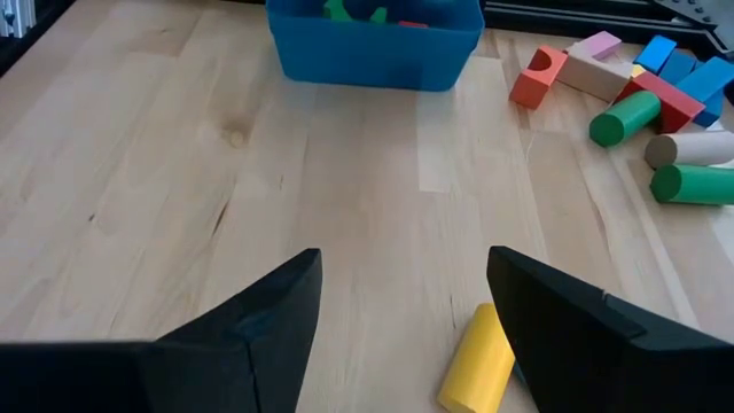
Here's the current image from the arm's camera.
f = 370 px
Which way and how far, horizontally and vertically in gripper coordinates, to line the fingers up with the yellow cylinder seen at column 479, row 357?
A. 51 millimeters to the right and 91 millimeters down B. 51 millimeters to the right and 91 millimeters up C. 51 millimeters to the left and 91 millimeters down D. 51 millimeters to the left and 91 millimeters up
A.
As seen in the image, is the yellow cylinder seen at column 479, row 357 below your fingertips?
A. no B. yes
B.
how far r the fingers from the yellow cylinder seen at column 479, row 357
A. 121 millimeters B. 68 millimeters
A.
